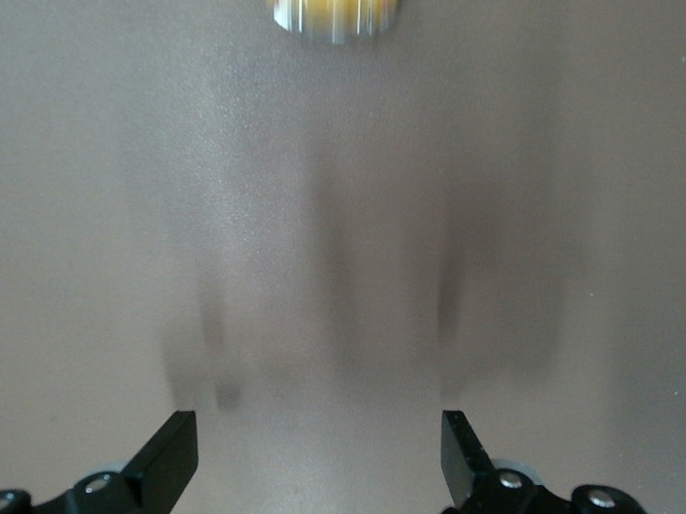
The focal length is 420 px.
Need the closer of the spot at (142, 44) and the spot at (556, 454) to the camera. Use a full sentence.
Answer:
Between the spot at (556, 454) and the spot at (142, 44), the nearer to the camera turns out to be the spot at (142, 44).
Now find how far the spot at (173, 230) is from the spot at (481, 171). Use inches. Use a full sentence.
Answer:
The direct distance between the spot at (481, 171) and the spot at (173, 230) works out to 4.4 inches.
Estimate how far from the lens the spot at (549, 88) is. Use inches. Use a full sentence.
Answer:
Along the camera's viewing axis, the spot at (549, 88) is 5.5 inches out.
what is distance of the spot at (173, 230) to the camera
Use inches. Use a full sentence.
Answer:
From where the picture was taken, the spot at (173, 230) is about 5.9 inches away.
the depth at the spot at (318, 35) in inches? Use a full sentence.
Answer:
From the viewpoint of this photo, the spot at (318, 35) is 5.3 inches away.
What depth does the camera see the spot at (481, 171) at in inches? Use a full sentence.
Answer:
The distance from the camera to the spot at (481, 171) is 5.7 inches.
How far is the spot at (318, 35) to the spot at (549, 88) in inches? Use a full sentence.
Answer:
The direct distance between the spot at (318, 35) and the spot at (549, 88) works out to 3.1 inches.
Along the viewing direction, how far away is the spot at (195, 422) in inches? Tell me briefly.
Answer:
The depth of the spot at (195, 422) is 5.9 inches.
